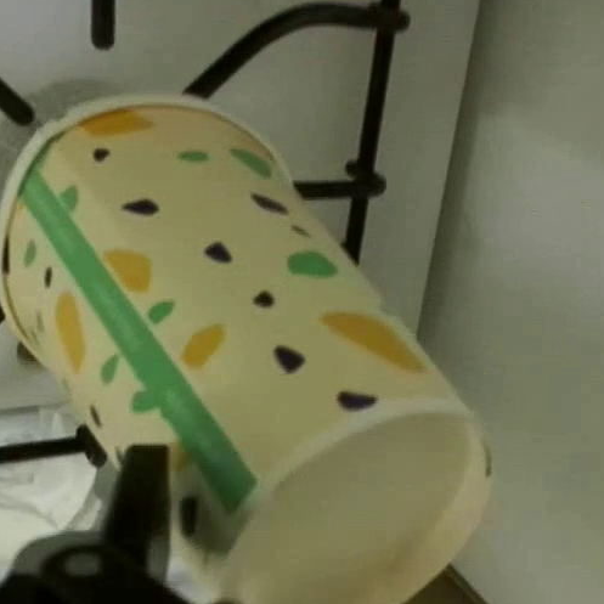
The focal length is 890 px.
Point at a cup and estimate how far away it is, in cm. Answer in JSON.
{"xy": [190, 300], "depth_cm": 17.4}
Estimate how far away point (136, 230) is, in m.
0.188
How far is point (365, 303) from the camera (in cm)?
18.0
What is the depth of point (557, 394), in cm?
36.5
